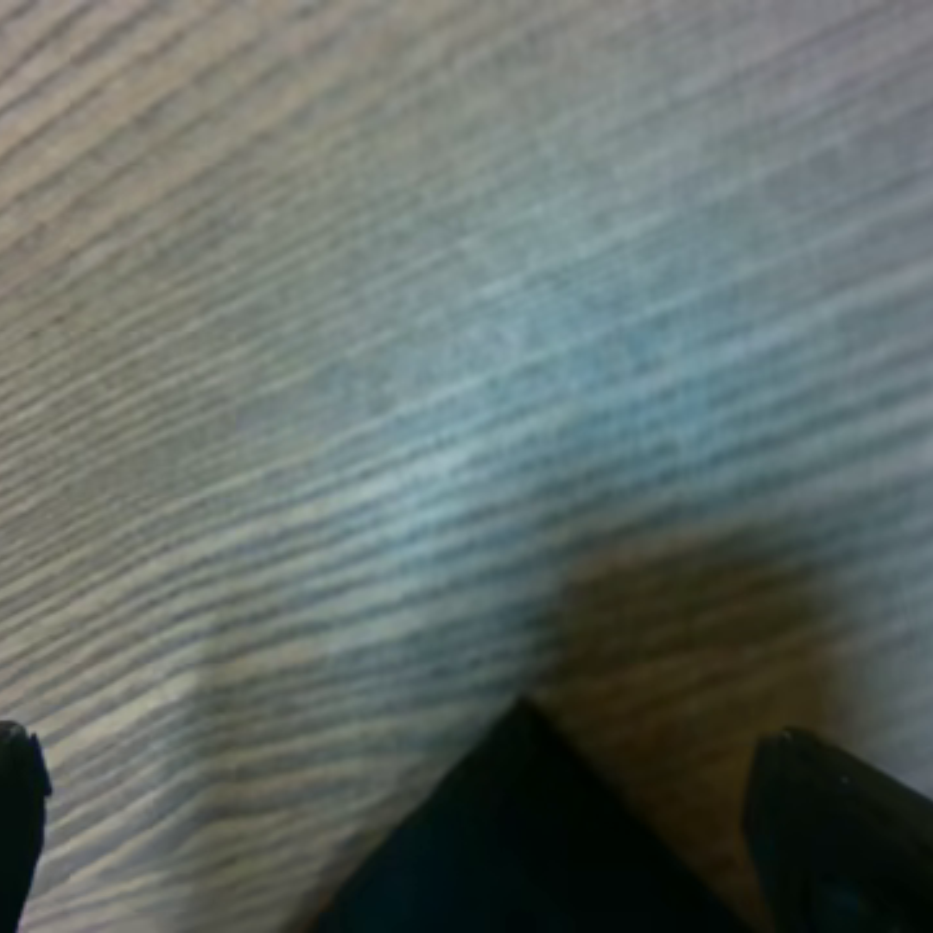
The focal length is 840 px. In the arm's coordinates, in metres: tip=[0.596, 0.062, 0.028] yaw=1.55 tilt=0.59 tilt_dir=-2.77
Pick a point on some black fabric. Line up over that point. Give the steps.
Black fabric: pixel (524, 853)
Going straight down, the gripper lands at: (448, 718)
Gap right in the image ≈ 0.011 m
Gap up in the image ≈ -0.018 m
Image right, in the arm's axes = (cos(yaw), sin(yaw)) = (cos(1.55), sin(1.55)) = (0.021, 1.000)
Image up, in the arm's axes = (-sin(yaw), cos(yaw)) = (-1.000, 0.021)
Move = gap right · image right + gap up · image up = 0.011 · (0.021, 1.000) + (-0.018) · (-1.000, 0.021) = (0.018, 0.011) m
New position = tip + move = (0.596, 0.062) + (0.018, 0.011) = (0.614, 0.073) m
Distance to move = √(0.018² + 0.011²) = 0.021 m
Already lined up (within 0.02 m)? 0.021 ≥ 0.02, so no
